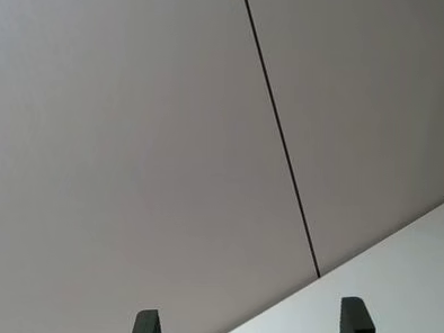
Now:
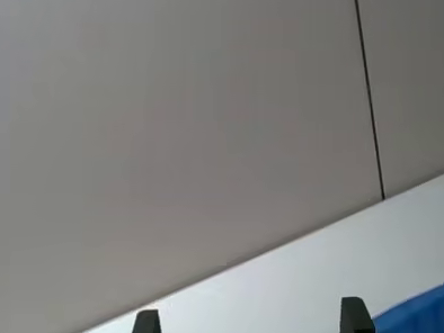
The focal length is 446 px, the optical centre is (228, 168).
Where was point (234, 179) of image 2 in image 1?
[159, 276]
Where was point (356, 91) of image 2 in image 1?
[277, 174]
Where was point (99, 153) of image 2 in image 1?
[4, 265]
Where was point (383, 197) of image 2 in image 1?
[319, 274]
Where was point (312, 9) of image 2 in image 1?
[224, 98]
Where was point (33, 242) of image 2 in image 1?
out of view
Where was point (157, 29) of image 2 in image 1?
[62, 130]
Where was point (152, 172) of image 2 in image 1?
[66, 279]
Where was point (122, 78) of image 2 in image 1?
[26, 182]
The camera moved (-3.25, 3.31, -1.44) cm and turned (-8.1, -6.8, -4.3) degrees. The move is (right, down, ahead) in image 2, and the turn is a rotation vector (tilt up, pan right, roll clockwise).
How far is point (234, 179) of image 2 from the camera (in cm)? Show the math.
Match in image 1: (159, 276)
Lens distortion: small
Corrected for the turn = (159, 276) rotated by (8.1, 6.8, 4.3) degrees = (208, 207)
Parallax in y = 207 - 179 = 28 px
Pixels from centre = 207 - 168 = 39 px
Depth = (focal length * move down - pixels from centre * move ahead) / parallax = (446 * 3.31 - 39 * (-1.44)) / 28 = (1476.26 - (-56.16)) / 28 = 1532.42 / 28 = 54.7 cm
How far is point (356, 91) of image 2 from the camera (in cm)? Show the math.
Match in image 1: (277, 174)
Lens distortion: small
Corrected for the turn = (277, 174) rotated by (8.1, 6.8, 4.3) degrees = (334, 116)
Parallax in y = 116 - 91 = 25 px
Pixels from centre = 116 - 168 = -52 px
Depth = (focal length * move down - pixels from centre * move ahead) / parallax = (446 * 3.31 - (-52) * (-1.44)) / 25 = (1476.26 - 74.88) / 25 = 1401.38 / 25 = 56.1 cm
